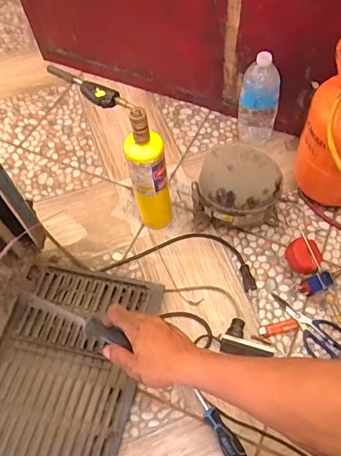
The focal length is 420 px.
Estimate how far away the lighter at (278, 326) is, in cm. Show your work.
Opposite edges: (259, 333), (298, 323)
Physical size ≈ 8.1 cm
Size in the image = sqrt((298 - 259)^2 + (333 - 323)^2) = 40 px
Distance = focal length * physical size / size in the image = 420 * 8.1 / 40 = 85.0 cm
